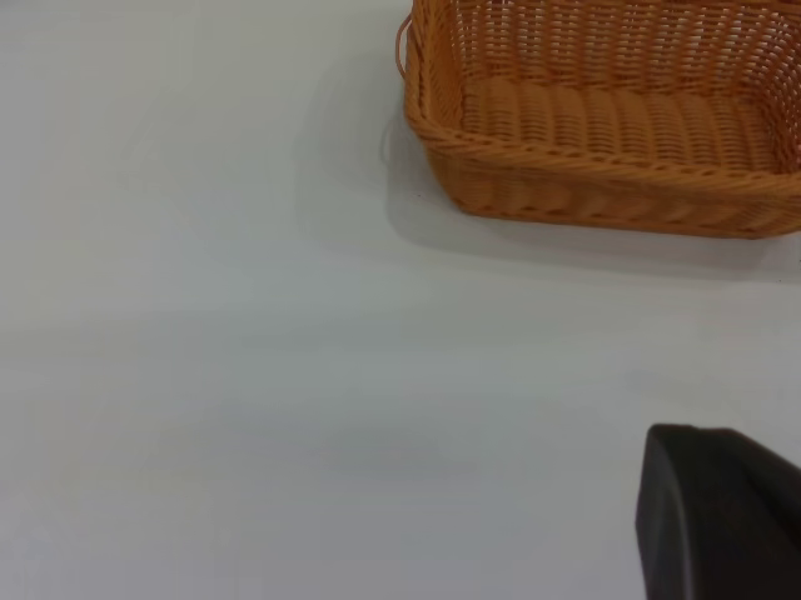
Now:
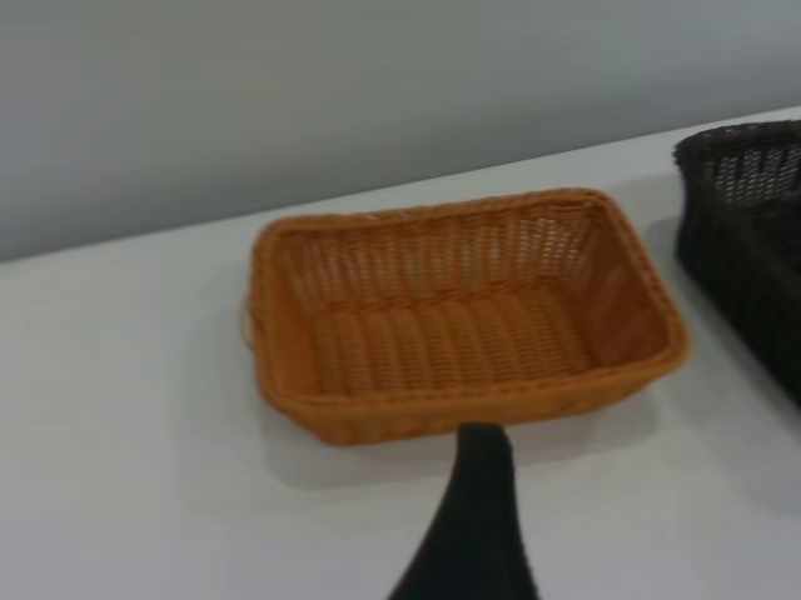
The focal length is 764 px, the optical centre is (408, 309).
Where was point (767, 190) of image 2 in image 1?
out of view
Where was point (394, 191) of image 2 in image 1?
out of view
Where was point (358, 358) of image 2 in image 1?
[509, 127]
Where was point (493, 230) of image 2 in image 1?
[703, 12]
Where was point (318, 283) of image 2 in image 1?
[482, 36]
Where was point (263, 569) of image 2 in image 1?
[367, 310]
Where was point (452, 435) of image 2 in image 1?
[596, 230]
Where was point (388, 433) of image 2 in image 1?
[530, 204]
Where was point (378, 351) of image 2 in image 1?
[532, 125]
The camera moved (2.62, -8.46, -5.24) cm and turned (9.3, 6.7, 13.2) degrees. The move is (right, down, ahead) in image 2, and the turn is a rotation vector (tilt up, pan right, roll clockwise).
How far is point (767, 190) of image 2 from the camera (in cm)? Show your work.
Same point in image 1: out of view, so can't triangulate
Depth ~ 70.7 cm
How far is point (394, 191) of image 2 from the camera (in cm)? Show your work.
Same point in image 1: out of view, so can't triangulate
Depth ~ 77.1 cm
